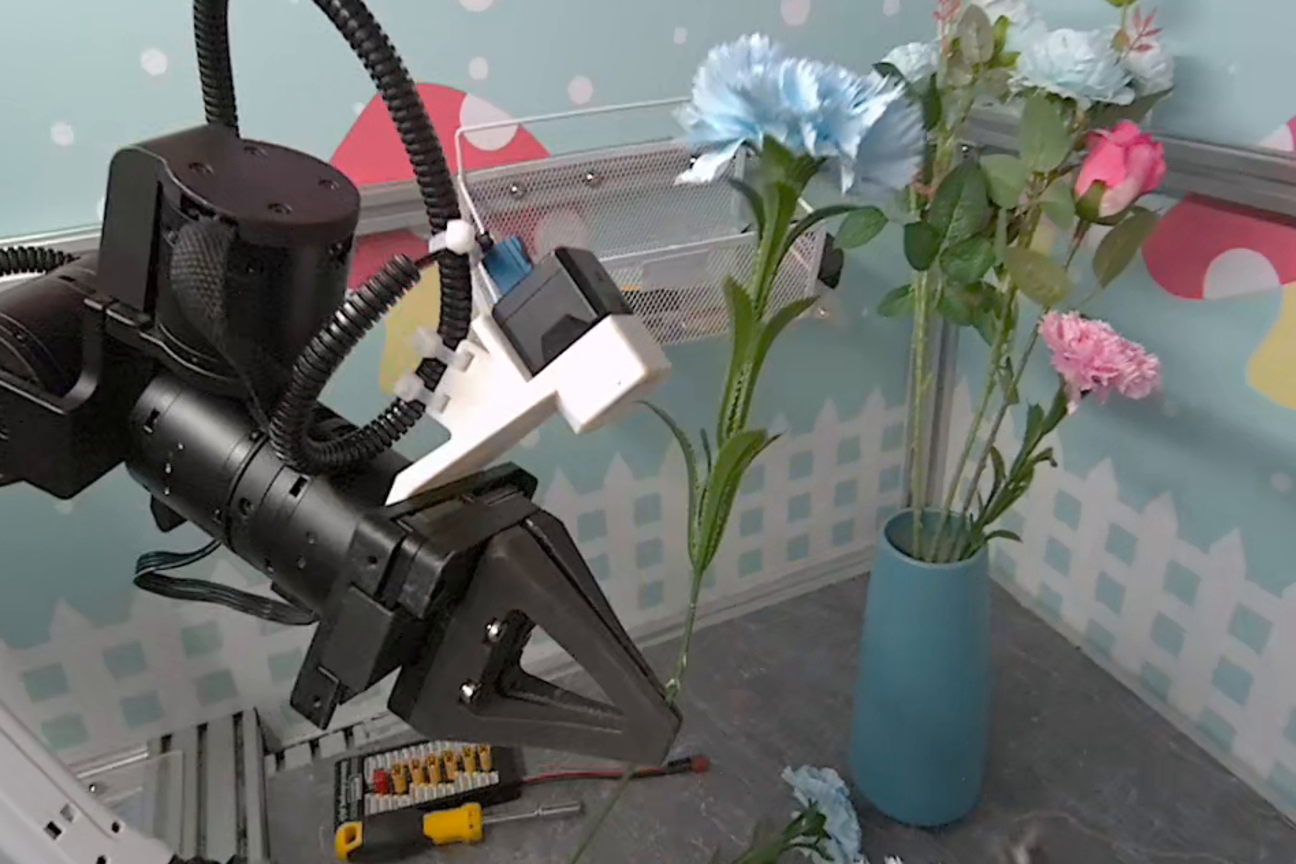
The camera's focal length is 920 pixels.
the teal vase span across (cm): 9
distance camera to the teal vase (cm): 65
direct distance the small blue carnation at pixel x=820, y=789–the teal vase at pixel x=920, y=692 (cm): 10
